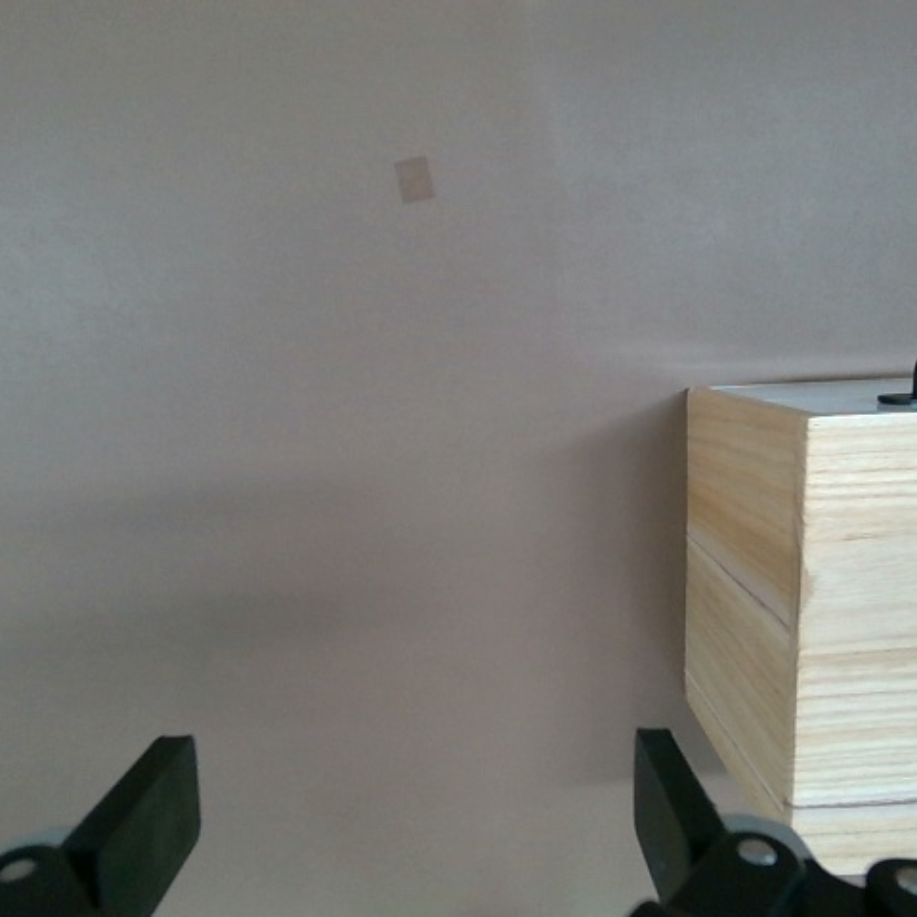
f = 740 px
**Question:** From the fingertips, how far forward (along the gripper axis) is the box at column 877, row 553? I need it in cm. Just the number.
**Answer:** 20.8

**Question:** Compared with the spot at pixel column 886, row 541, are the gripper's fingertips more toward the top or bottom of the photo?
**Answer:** bottom

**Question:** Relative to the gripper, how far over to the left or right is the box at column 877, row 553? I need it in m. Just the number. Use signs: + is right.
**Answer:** 0.217

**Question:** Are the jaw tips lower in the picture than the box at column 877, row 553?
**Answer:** yes

